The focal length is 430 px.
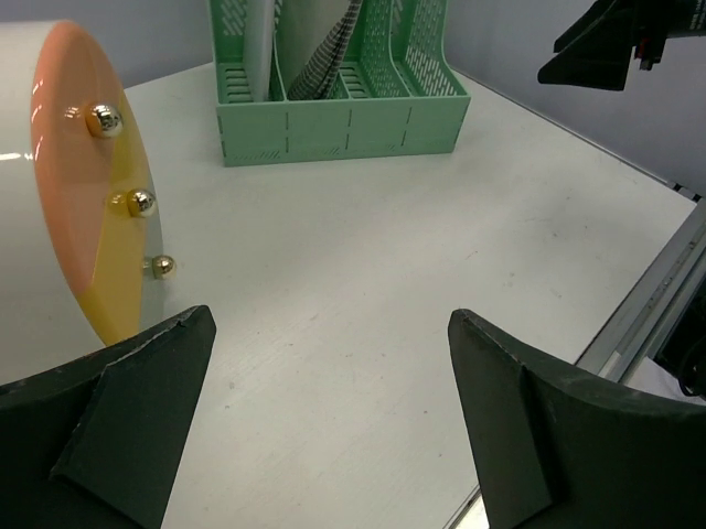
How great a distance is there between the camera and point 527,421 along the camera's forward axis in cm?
8.6

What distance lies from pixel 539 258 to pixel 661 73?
0.370 meters

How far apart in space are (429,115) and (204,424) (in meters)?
0.455

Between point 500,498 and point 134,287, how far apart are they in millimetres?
283

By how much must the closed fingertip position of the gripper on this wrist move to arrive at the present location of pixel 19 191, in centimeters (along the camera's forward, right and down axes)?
(5.4, -14.9, -5.4)

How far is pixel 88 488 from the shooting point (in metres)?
0.080

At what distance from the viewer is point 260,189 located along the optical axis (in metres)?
0.544

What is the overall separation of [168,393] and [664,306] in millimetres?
563

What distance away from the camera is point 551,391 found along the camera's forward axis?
0.252 ft

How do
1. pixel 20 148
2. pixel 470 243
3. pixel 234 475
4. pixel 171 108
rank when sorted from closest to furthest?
pixel 20 148 → pixel 234 475 → pixel 470 243 → pixel 171 108

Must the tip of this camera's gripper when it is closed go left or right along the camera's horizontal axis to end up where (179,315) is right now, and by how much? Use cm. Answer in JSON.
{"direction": "left", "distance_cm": 4.5}

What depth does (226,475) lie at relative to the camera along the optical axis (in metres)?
0.341

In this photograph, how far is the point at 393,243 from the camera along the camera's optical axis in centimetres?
51.0

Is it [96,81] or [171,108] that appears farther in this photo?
[171,108]

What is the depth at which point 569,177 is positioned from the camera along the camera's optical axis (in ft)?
2.041

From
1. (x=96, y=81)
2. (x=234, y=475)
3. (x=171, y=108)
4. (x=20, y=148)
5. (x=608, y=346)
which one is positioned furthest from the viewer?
(x=171, y=108)

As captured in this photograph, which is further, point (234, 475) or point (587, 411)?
point (234, 475)

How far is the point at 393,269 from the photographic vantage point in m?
0.485

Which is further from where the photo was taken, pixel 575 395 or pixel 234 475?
pixel 234 475

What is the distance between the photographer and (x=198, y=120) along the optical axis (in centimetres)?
61.7

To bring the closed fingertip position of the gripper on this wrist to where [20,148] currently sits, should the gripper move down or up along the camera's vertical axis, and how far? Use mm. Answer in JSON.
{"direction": "up", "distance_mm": 74}

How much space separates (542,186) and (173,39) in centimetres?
60.0

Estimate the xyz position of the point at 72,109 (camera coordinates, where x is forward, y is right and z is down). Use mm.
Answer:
(238, -151, -88)

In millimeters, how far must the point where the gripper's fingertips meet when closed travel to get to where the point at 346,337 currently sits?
283

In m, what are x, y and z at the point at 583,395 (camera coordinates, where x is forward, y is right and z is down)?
(0.074, 0.041, 0.022)

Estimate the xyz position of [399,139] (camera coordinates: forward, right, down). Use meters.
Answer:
(0.591, 0.075, -0.177)

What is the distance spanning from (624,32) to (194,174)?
47.5cm
